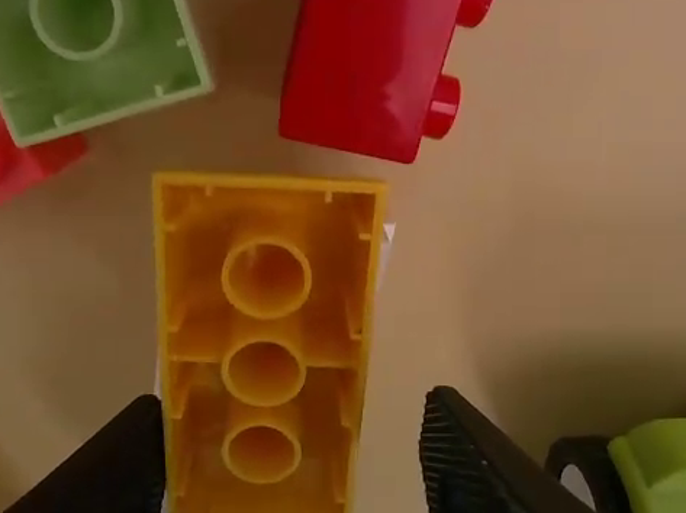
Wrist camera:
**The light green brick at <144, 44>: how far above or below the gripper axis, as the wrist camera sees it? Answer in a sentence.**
Aligning the fingers with the light green brick at <144, 44>, as seen in the wrist camera, takes a vertical move of 5.8 centimetres up.

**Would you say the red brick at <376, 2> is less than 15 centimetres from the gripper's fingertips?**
Yes

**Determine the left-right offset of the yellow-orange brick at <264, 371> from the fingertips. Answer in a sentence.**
The horizontal offset in the image from the tool tip to the yellow-orange brick at <264, 371> is 0.5 centimetres left.

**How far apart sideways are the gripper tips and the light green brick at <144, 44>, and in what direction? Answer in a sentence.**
The TCP must translate sideways to align with the light green brick at <144, 44>, by 2.3 centimetres left.

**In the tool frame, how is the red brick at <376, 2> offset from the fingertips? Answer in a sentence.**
Measured from the fingertips in gripper coordinates, the red brick at <376, 2> lies 1.0 centimetres right, 6.5 centimetres up and 0.8 centimetres forward.

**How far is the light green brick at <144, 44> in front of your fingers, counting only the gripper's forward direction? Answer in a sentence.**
In the pointing direction, the distance still to close between the jaws and the light green brick at <144, 44> is 1.9 centimetres.

